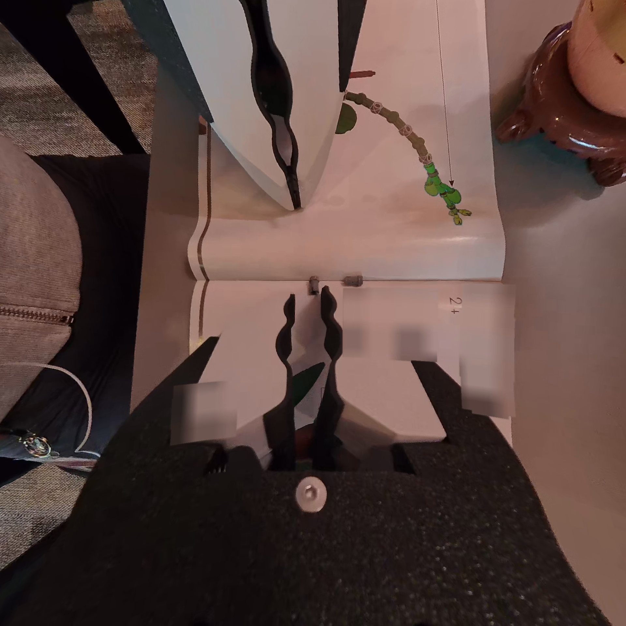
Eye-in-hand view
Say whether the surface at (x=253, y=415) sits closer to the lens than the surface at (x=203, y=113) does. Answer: Yes
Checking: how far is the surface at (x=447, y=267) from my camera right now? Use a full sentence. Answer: In this image, the depth of the surface at (x=447, y=267) is roughly 0.151 m.
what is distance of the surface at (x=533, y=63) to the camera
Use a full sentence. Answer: Relative to the camera, the surface at (x=533, y=63) sits at a depth of 0.140 m.
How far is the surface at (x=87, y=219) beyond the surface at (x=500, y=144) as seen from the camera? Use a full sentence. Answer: The depth gap between the surface at (x=500, y=144) and the farther surface at (x=87, y=219) is 0.092 m.
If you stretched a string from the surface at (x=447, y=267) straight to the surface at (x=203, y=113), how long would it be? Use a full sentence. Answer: The distance from the surface at (x=447, y=267) to the surface at (x=203, y=113) is 0.144 m.
